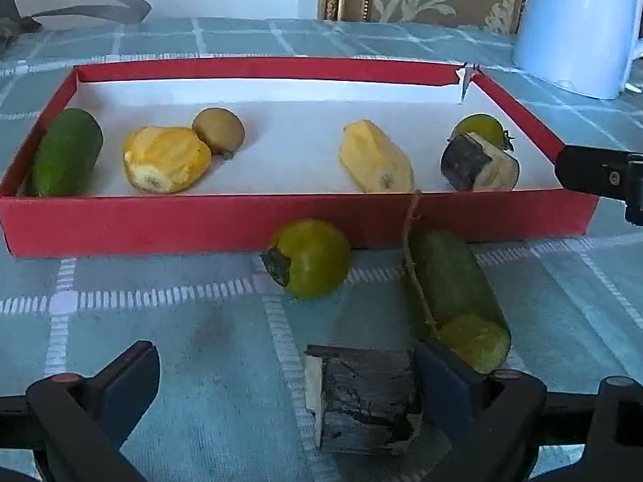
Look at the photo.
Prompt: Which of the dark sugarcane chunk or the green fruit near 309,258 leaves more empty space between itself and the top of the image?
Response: the dark sugarcane chunk

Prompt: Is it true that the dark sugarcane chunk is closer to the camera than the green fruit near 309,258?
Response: yes

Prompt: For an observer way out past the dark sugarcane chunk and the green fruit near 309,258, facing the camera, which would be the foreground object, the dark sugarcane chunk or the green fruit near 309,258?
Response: the green fruit

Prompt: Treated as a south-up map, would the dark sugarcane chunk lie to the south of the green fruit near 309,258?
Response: no

